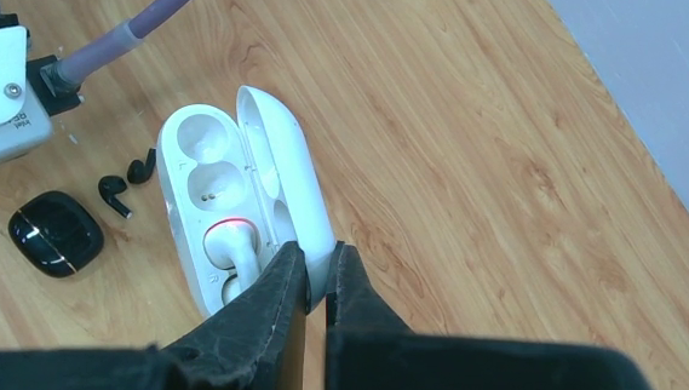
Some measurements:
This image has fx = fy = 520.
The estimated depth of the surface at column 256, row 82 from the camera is 421 mm.
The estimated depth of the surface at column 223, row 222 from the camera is 146 mm.
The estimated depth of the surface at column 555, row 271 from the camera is 481 mm.
